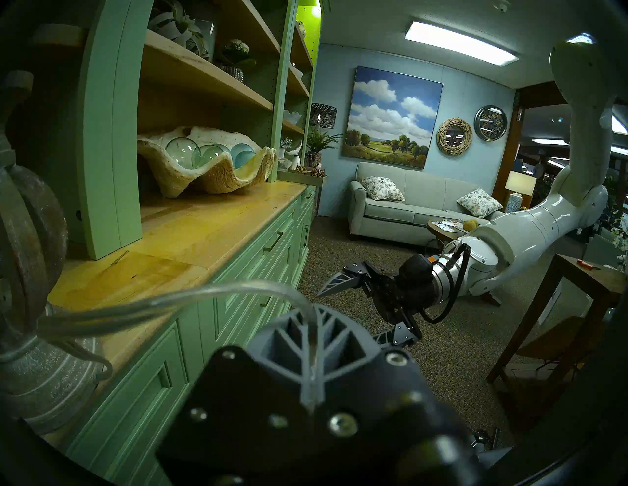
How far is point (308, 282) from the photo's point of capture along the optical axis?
181.2 centimetres

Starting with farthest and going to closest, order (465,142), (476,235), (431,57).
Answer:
(465,142) > (431,57) > (476,235)

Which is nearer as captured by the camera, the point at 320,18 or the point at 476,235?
the point at 476,235

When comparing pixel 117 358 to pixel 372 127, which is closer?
pixel 117 358

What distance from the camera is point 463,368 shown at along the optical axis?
1176 millimetres

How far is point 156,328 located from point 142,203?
48.1 cm

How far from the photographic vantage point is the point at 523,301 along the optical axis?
1930 mm

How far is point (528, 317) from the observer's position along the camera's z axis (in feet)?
3.094

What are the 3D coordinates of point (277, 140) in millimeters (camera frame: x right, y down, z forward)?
(-171, -498, 1113)

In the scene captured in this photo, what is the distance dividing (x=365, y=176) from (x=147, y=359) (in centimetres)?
323.1

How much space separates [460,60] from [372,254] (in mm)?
2649

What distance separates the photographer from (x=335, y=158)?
10.847 feet

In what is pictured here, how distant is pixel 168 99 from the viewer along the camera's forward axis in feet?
2.339

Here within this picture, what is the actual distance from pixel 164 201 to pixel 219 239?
0.311 meters

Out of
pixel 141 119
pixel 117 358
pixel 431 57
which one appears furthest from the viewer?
pixel 431 57

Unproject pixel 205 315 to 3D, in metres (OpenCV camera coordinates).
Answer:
(-0.185, 0.123, 0.395)

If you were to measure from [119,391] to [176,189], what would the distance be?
1.710ft

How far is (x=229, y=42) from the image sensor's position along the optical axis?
0.696 meters

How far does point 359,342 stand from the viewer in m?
0.086

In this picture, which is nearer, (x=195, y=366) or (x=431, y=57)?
(x=195, y=366)

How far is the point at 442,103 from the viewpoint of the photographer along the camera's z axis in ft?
9.461

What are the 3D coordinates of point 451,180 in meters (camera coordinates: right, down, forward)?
(1.870, -0.853, 3.060)

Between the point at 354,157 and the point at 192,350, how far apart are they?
3312 millimetres
